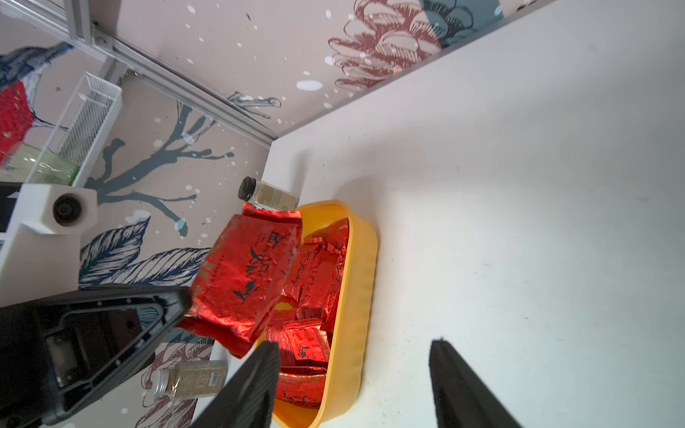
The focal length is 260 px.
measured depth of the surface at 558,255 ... 20.8 centimeters
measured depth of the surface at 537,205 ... 22.7 centimeters
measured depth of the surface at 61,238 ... 18.4 centimeters
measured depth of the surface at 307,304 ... 32.8 centimeters
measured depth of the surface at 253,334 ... 16.1 centimeters
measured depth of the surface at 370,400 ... 29.7 centimeters
